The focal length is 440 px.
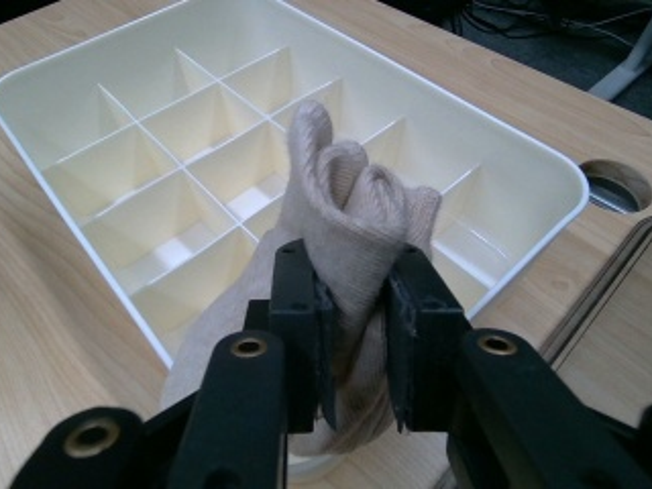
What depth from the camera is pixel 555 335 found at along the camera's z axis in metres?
0.245

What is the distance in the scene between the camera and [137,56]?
0.311 m

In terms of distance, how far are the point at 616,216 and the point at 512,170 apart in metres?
0.107

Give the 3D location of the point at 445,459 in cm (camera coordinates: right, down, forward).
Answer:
(5.6, 10.1, 21.0)

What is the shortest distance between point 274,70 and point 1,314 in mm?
246

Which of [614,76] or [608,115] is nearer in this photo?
[608,115]

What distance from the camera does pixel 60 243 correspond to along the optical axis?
0.932ft

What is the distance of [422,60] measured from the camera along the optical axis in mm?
404

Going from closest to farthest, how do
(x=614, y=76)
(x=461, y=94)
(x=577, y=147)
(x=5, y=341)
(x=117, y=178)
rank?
1. (x=5, y=341)
2. (x=117, y=178)
3. (x=577, y=147)
4. (x=461, y=94)
5. (x=614, y=76)

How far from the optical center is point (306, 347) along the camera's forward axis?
0.070 metres

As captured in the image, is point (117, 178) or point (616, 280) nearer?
point (616, 280)

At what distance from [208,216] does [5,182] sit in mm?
175

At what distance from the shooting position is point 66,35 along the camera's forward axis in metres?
0.436

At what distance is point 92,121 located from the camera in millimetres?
313

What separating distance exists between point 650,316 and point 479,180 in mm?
120

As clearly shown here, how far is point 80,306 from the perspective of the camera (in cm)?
25.7

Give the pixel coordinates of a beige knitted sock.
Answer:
[355, 216]

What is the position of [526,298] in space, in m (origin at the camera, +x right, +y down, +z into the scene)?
(0.116, 0.031, 0.261)
